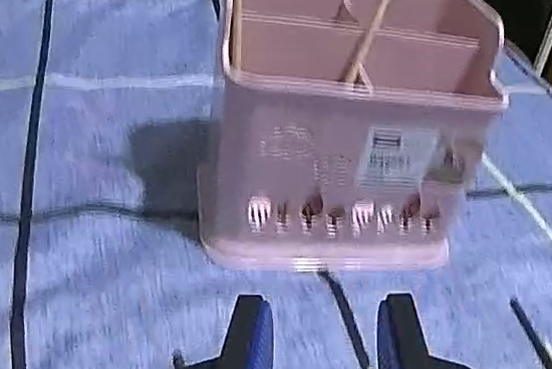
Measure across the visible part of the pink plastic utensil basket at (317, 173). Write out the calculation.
Actual size ≈ 13.9 cm
Edge pixels: (216, 105), (485, 140)
Size in the image = √((485 - 216)² + (140 - 105)²) = 271 px
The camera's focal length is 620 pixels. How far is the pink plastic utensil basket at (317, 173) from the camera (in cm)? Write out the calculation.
Distance = focal length × actual size / size in the image = 620 × 13.9 / 271 = 31.8 cm
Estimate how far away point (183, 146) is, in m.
0.40
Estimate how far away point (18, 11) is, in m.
0.50
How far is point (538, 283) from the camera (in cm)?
36.2
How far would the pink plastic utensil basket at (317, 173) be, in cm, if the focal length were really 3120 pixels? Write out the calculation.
Distance = focal length × actual size / size in the image = 3120 × 13.9 / 271 = 160.0 cm
